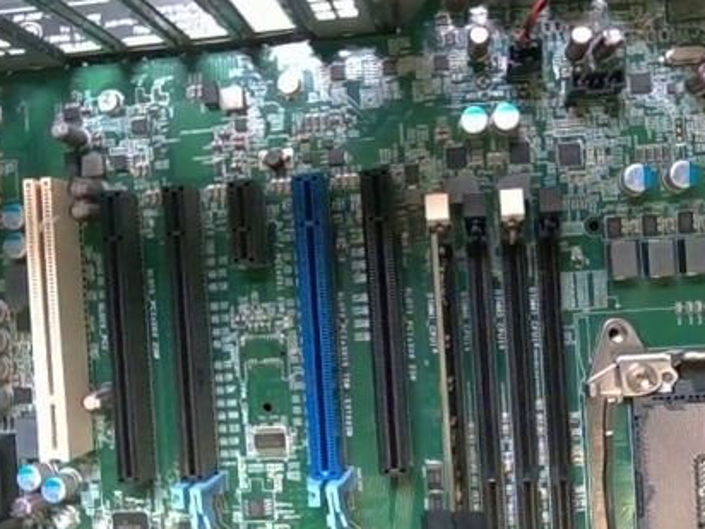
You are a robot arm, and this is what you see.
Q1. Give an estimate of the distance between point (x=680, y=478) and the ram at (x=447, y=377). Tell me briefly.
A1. Point (x=680, y=478) and the ram at (x=447, y=377) are 7.4 cm apart.

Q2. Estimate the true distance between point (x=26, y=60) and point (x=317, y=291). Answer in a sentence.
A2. In the real scene, point (x=26, y=60) and point (x=317, y=291) are separated by 11.8 cm, point to point.

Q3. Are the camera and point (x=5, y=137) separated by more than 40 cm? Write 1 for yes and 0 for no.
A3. 0

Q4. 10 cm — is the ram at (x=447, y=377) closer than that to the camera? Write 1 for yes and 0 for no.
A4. 0

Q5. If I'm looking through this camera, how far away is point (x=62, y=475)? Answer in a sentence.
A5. In this image, the depth of point (x=62, y=475) is roughly 21.6 cm.

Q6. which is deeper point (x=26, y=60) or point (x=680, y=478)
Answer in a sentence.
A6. When point (x=26, y=60) and point (x=680, y=478) are compared by camera distance, the farther is point (x=26, y=60).

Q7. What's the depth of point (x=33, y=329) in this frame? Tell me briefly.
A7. From the lens, point (x=33, y=329) is about 20.7 cm away.

